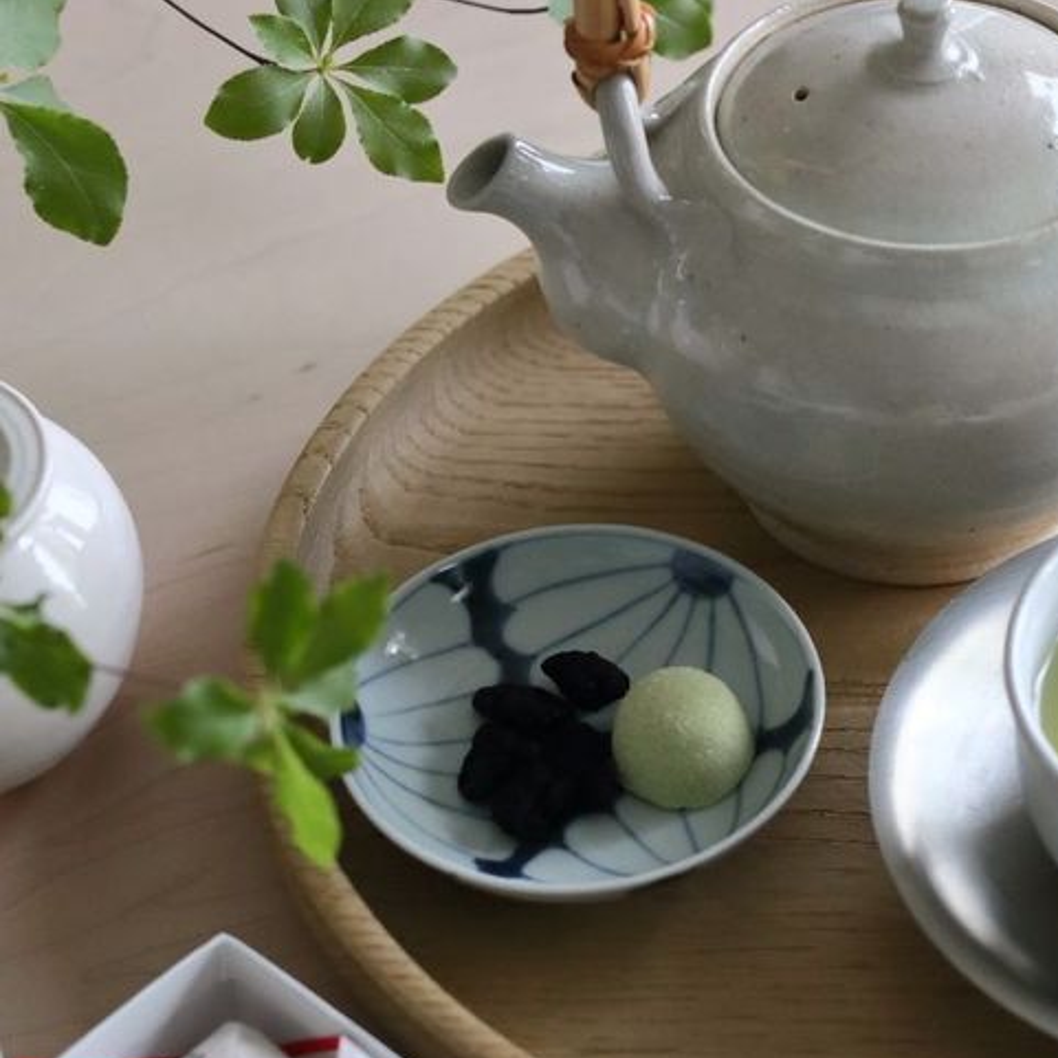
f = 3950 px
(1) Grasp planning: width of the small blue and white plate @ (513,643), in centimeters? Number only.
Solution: 10.5
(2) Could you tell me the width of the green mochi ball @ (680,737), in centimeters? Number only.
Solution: 2.9
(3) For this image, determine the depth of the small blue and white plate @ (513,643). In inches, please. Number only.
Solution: 33.6
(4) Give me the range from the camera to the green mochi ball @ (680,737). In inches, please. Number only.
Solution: 31.9
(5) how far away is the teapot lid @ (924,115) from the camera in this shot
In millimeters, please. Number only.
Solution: 804
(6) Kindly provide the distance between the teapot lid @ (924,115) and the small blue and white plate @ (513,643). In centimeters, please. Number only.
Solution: 14.7
